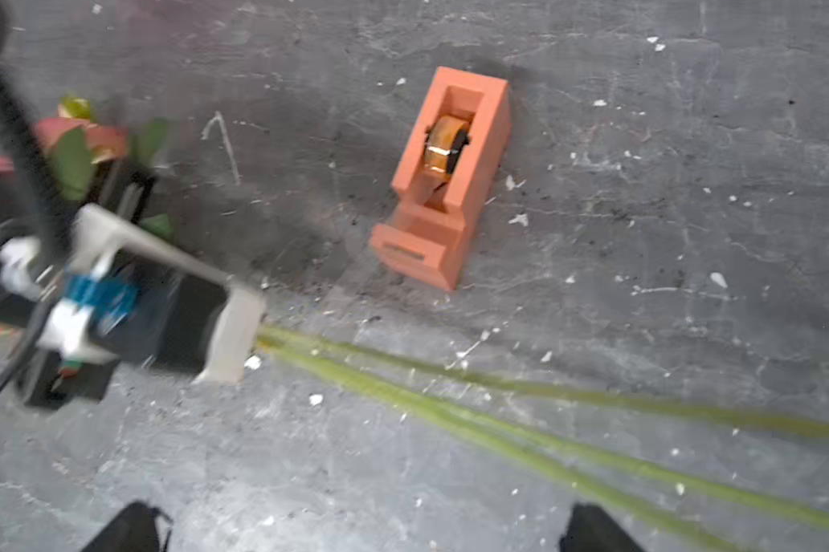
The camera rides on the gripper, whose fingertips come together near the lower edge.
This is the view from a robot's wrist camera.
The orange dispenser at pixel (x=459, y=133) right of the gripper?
Yes
